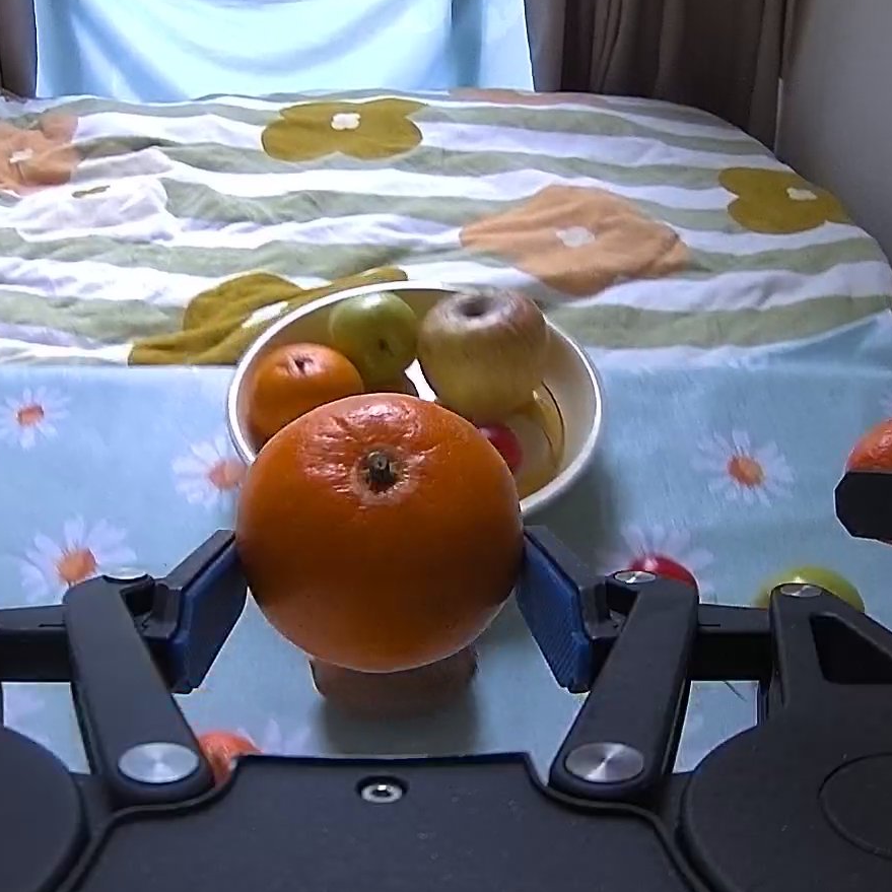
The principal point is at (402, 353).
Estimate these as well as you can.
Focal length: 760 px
Please provide the camera-relative position of the green apple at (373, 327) as an (x, y, z) triple in meters, using the convention x right, y down, z forward.
=> (-0.004, -0.026, 0.426)
